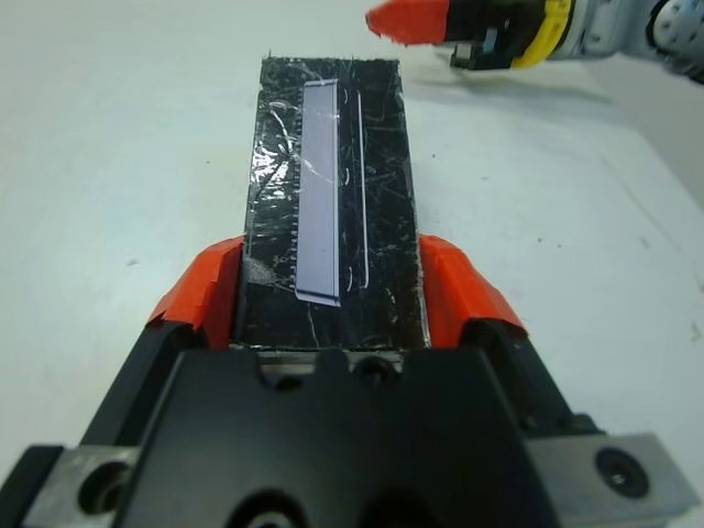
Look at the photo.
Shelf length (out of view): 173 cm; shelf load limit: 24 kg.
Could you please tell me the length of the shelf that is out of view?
The shelf is 173 cm long.
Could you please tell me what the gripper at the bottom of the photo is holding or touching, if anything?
It is holding a scuffed, shiny black rectangular object with a pale strip on it between its orange-red fingertips.
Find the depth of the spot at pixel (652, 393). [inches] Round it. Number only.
5
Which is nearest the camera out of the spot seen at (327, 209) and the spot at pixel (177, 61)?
spot seen at (327, 209)
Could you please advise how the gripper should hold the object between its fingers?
Gently, by its two long sides
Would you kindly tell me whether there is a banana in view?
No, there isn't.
